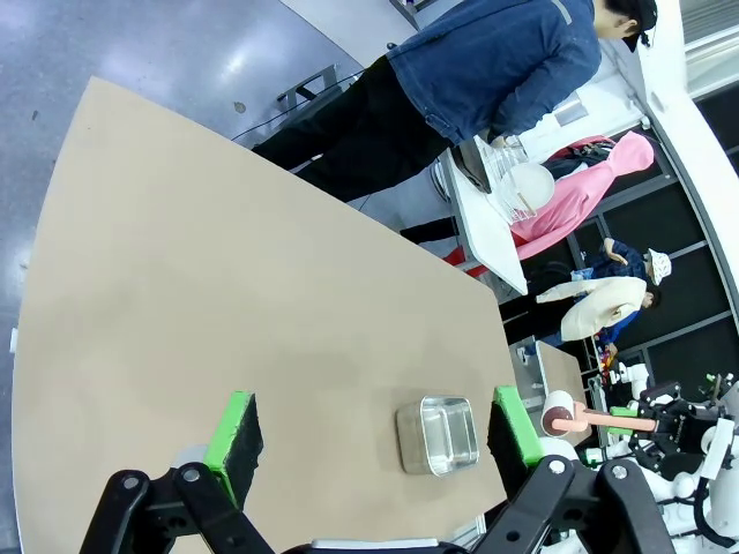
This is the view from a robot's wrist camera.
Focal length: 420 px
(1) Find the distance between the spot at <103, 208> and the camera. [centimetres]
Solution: Along the camera's viewing axis, the spot at <103, 208> is 36.0 cm out.
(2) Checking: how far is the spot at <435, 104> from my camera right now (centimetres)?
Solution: The spot at <435, 104> has a depth from the camera of 103.4 cm.
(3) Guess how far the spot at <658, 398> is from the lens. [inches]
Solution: The range from the camera to the spot at <658, 398> is 18.3 in.
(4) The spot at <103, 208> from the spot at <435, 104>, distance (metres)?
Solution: Straight-line distance, the spot at <103, 208> to the spot at <435, 104>: 0.902 m.
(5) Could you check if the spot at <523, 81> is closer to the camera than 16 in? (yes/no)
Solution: no
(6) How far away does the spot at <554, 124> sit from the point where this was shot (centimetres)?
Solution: Relative to the camera, the spot at <554, 124> sits at a depth of 484.4 cm.
